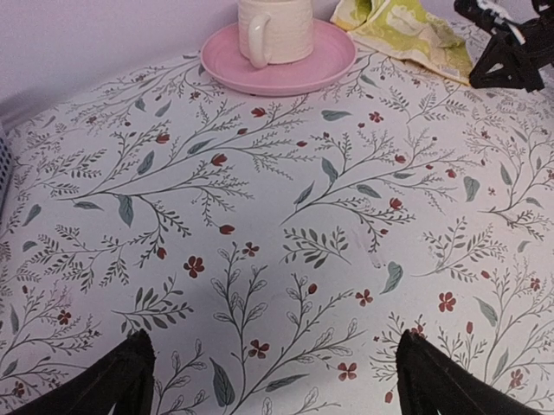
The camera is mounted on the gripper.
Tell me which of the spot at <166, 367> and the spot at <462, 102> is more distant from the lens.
the spot at <462, 102>
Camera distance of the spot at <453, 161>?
0.263 meters
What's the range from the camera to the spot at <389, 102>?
0.311 meters
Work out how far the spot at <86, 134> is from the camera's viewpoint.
0.308 meters
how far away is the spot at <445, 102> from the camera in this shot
0.313 meters
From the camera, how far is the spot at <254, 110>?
0.308 meters
